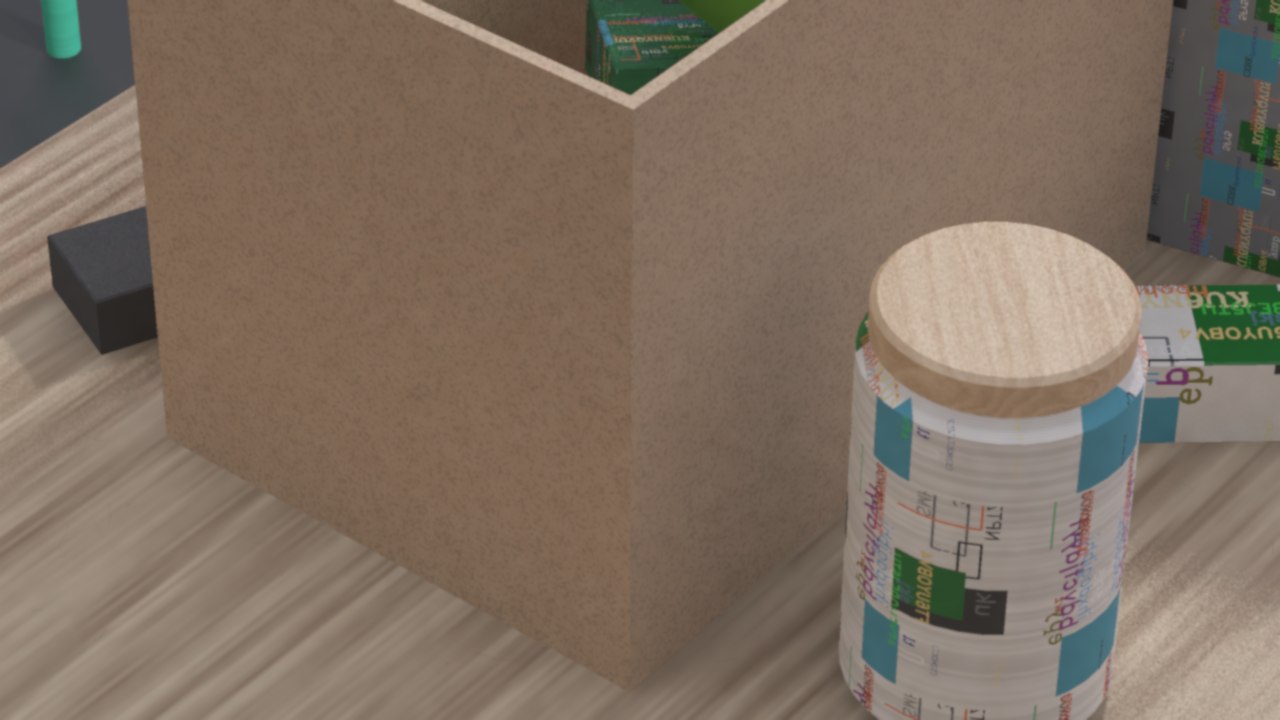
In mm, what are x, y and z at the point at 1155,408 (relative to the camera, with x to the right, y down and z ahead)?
(173, 16, 1268)

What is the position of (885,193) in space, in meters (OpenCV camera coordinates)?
(0.077, -0.052, 1.184)

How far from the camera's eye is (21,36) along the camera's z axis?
10.170ft

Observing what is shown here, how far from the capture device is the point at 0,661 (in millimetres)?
1188

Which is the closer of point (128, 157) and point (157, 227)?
point (157, 227)

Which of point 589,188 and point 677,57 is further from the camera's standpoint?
point 677,57

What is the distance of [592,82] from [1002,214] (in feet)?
0.81

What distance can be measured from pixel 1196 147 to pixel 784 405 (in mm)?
231

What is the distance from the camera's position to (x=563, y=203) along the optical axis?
3.552 feet

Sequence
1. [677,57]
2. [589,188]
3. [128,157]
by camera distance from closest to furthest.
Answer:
[589,188]
[677,57]
[128,157]

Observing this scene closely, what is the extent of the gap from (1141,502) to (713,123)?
9.96 inches

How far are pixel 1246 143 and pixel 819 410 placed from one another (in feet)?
0.71

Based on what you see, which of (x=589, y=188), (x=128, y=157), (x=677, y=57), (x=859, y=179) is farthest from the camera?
(x=128, y=157)

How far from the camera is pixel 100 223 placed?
133.2 cm

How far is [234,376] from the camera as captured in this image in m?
1.23

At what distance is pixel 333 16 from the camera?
1107mm

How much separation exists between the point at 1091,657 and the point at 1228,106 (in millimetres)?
259

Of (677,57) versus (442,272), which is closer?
(442,272)

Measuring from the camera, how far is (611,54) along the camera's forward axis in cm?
126.7

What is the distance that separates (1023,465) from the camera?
1.08 meters

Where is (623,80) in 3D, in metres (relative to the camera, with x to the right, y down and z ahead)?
(-0.006, -0.093, 1.259)

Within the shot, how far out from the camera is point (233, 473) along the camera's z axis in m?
1.26

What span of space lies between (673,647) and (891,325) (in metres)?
0.16
